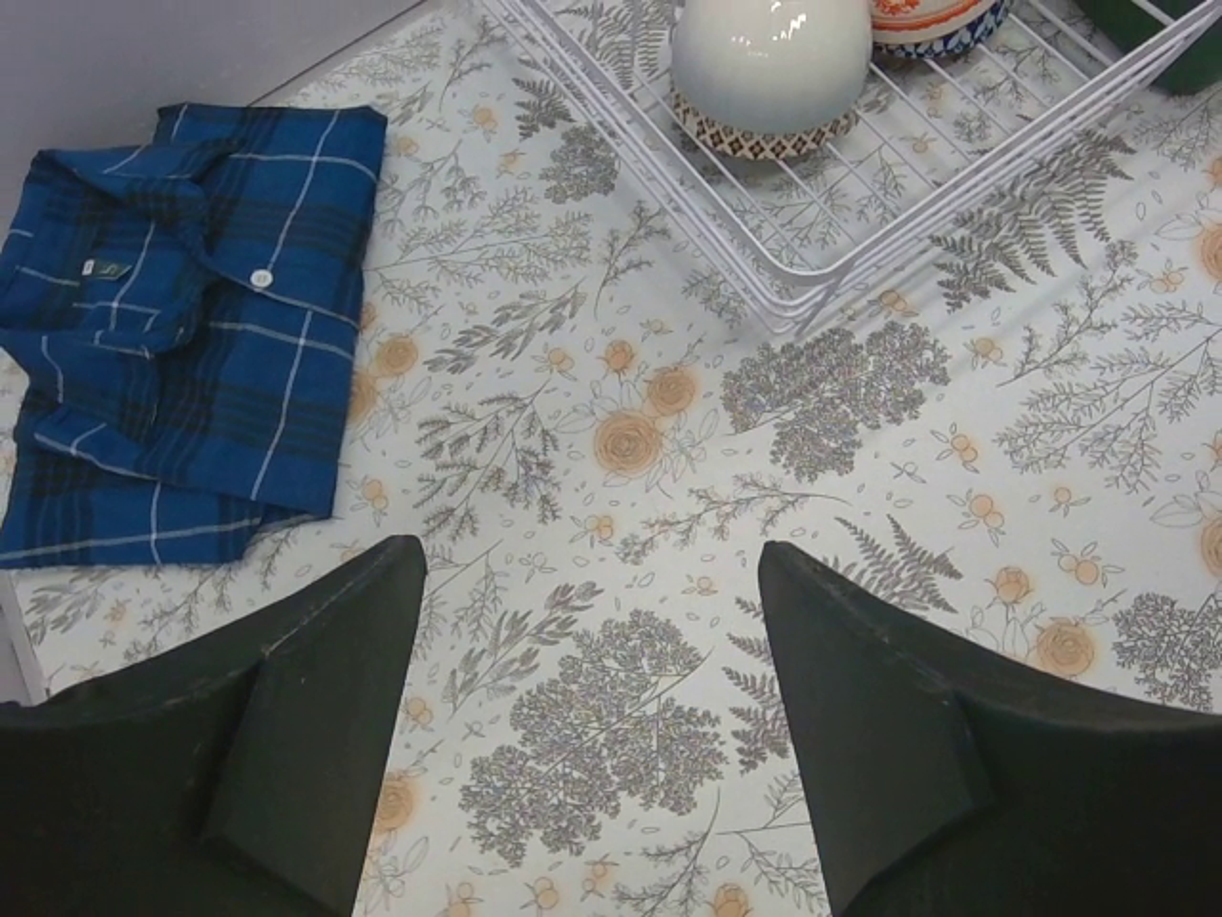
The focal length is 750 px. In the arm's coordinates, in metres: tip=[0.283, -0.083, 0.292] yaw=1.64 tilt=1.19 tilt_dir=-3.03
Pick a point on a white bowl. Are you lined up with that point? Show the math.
White bowl: at (762, 58)
Spot straight below the gripper: (653, 651)
Offset right in the image ~ 0.070 m
Offset up in the image ~ 0.304 m
Image right, in the arm's axes = (cos(yaw), sin(yaw)) = (cos(1.64), sin(1.64)) = (-0.069, 0.998)
Image up, in the arm's axes = (-sin(yaw), cos(yaw)) = (-0.998, -0.069)
Move = offset right * image right + offset up * image up = 0.070 * (-0.069, 0.998) + 0.304 * (-0.998, -0.069) = (-0.308, 0.049) m
Goal = tip + move = (0.283, -0.083) + (-0.308, 0.049) = (-0.025, -0.034) m
Length of the move = sqrt((-0.308)**2 + 0.049**2) = 0.312 m
Lined up (within 0.02 m)? 0.312 >= 0.02, so no
